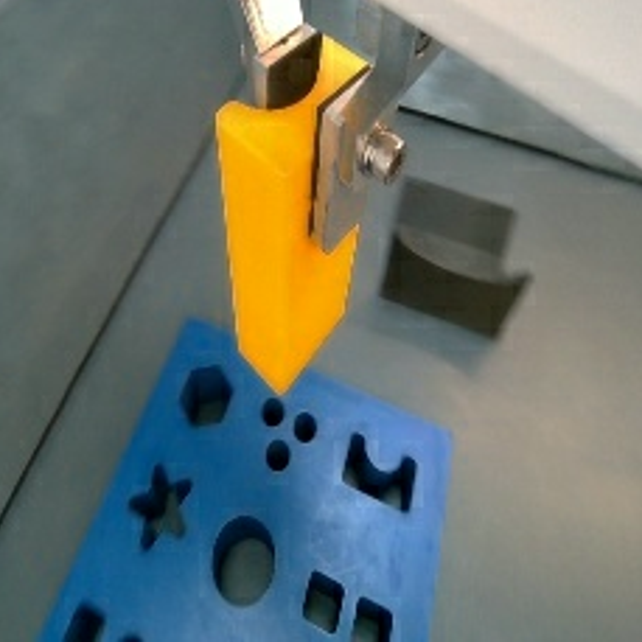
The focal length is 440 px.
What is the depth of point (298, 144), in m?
0.126
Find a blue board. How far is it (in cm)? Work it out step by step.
Location: (340, 492)
Edge pixels: (116, 478), (430, 614)
Span in the image = sqrt((430 - 116)**2 + (614 - 478)**2) = 342 px
True span ~ 22.5 cm
Depth = focal length * true span / span in the image = 440 * 22.5 / 342 = 28.9 cm
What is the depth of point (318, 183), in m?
0.132
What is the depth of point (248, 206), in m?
0.140
